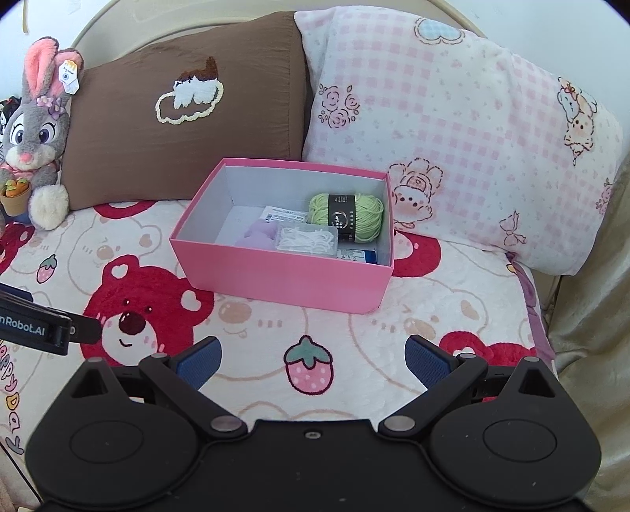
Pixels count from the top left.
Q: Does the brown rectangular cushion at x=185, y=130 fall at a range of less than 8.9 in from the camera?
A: no
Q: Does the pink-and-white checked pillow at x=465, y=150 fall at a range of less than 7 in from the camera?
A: no
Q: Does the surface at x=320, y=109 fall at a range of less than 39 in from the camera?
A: yes
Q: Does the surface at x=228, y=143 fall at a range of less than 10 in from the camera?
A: no
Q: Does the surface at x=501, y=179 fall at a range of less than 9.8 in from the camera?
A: no
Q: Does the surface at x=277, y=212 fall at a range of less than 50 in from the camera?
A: yes
